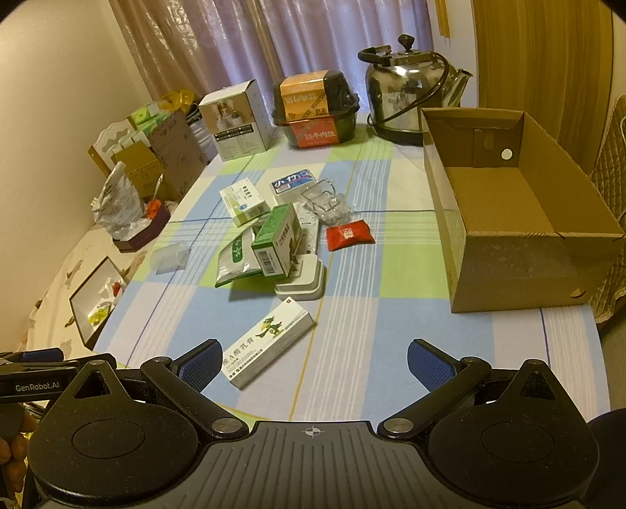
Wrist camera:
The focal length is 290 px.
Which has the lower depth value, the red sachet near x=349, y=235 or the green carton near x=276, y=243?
The green carton.
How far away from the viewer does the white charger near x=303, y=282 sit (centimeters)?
37.9 cm.
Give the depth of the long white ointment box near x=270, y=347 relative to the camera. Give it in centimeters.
33.0 cm.
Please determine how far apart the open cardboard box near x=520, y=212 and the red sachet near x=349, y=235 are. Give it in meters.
0.302 m.
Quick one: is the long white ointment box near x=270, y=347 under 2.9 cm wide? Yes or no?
No.
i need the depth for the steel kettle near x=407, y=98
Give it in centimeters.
51.6 cm.
